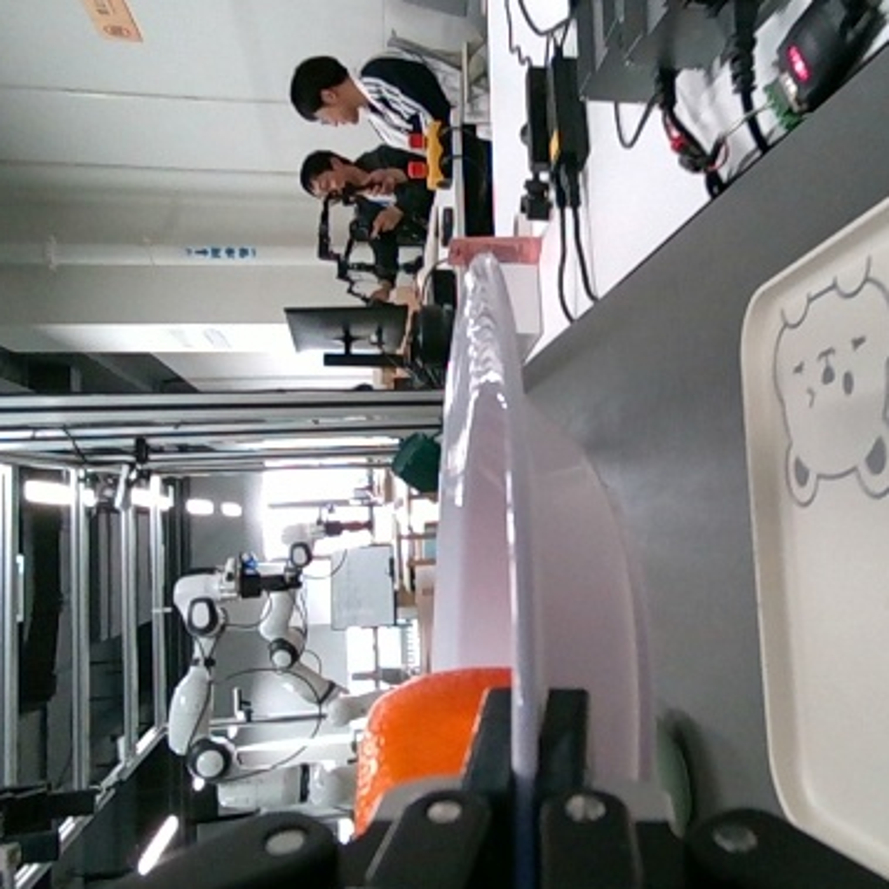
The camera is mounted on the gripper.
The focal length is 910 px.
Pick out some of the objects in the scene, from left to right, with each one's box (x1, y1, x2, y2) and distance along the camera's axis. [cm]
orange object: [354, 666, 511, 833], 18.3 cm
black power adapter: [523, 66, 551, 176], 94.4 cm
black power adapter: [549, 54, 589, 192], 90.0 cm

